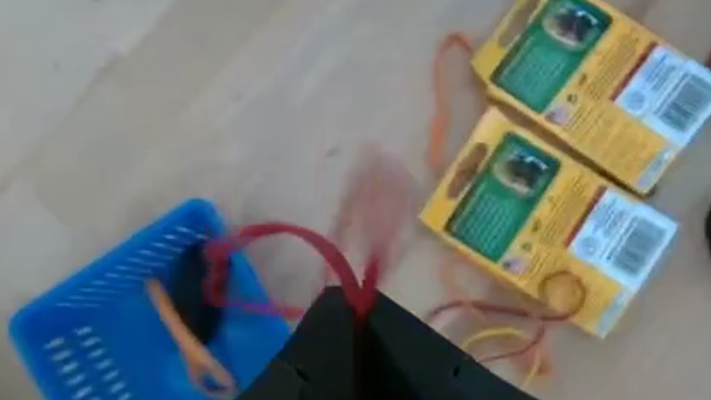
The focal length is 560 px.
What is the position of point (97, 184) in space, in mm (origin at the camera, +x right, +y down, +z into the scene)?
(-150, -9, 309)

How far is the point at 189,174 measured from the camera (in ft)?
1.015

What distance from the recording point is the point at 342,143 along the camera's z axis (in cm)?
31.0

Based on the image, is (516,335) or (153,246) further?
(516,335)

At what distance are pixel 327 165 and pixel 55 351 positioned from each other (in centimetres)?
16.8

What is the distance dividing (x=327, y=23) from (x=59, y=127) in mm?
167

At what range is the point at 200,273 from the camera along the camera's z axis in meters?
0.289

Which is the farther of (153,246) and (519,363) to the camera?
(519,363)

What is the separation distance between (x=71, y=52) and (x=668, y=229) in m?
0.340

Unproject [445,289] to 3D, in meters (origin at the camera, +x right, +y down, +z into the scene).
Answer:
(0.048, 0.048, 0.306)

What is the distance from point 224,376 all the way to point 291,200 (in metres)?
0.102

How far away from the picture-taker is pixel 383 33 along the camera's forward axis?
31.3 cm

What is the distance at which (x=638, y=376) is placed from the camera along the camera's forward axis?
11.98 inches

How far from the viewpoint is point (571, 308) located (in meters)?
0.297

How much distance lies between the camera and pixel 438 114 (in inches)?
12.24

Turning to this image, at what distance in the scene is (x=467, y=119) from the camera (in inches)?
12.23
